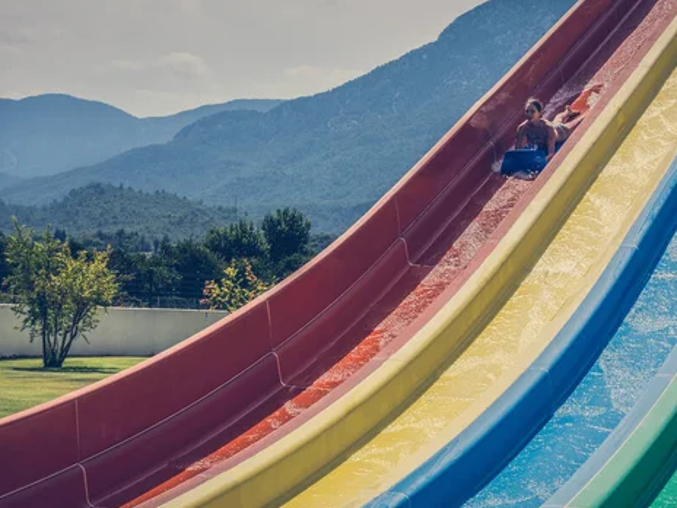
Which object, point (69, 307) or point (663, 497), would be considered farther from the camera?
point (69, 307)

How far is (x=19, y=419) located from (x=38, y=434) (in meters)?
0.15

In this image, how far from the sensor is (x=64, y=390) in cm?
1726

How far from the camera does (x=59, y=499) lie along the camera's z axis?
5.71 meters

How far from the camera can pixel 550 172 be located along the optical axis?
27.6ft

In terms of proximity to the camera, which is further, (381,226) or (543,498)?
(381,226)

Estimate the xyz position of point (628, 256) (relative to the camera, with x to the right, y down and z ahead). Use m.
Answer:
(1.91, 0.01, 7.23)

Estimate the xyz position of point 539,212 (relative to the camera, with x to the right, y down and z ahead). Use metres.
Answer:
(1.42, -0.29, 7.76)

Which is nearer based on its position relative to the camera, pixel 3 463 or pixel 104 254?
pixel 3 463

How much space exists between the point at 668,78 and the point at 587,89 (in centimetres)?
83

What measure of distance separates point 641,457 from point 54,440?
3.04 meters

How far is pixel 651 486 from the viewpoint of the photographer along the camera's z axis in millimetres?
5469

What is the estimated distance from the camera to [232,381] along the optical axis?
6.76 metres

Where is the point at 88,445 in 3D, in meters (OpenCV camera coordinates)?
(-1.36, 1.04, 5.97)

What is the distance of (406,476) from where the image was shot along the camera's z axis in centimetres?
548

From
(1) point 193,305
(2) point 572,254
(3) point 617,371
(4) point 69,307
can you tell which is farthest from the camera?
(1) point 193,305

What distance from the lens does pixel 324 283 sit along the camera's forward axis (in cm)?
759

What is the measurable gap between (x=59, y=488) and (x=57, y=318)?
18423mm

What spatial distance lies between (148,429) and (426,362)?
1.68m

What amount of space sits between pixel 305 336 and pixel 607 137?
3114mm

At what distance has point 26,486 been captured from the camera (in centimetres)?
564

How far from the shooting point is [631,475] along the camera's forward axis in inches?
211

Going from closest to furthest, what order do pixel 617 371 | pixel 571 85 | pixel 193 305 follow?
1. pixel 617 371
2. pixel 571 85
3. pixel 193 305
